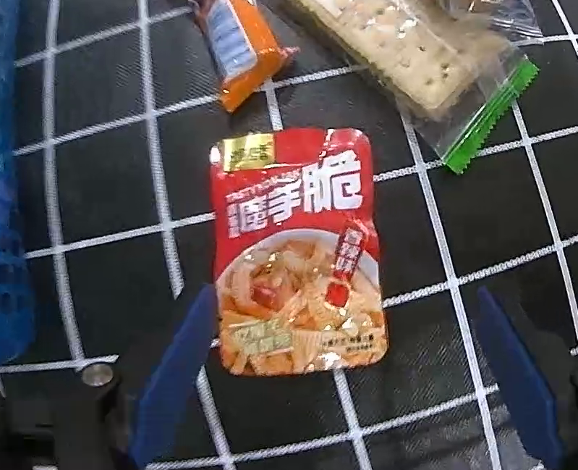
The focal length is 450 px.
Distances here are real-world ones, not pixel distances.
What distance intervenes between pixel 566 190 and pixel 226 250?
0.14m

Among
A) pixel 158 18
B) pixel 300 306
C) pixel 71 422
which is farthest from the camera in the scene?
pixel 158 18

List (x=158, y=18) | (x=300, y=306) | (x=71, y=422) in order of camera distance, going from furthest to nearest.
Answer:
1. (x=158, y=18)
2. (x=300, y=306)
3. (x=71, y=422)

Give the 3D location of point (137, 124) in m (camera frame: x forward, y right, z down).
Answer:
(0.170, -0.063, -0.043)

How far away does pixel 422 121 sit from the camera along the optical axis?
16.3 centimetres

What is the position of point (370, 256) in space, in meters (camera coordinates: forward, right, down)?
(0.159, 0.029, 0.008)

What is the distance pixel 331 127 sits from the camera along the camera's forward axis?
0.17m

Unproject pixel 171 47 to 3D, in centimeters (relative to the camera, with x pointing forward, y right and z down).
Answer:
(17.4, -5.2, -7.8)

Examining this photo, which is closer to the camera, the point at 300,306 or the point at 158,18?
the point at 300,306

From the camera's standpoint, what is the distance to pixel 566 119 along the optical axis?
0.16m

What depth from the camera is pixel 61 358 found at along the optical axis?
0.16m

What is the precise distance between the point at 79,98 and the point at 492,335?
0.18 meters

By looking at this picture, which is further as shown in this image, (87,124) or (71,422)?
(87,124)

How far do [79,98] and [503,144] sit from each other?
7.19 inches

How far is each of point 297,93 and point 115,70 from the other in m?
0.08

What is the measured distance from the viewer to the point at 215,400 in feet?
0.52

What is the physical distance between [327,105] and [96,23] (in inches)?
4.59

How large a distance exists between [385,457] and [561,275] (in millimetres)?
101

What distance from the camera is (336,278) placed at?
15.7cm

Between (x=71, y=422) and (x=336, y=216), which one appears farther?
(x=336, y=216)

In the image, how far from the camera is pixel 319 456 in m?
0.15

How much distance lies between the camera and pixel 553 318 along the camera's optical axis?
0.16 m

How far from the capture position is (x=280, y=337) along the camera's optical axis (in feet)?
0.51
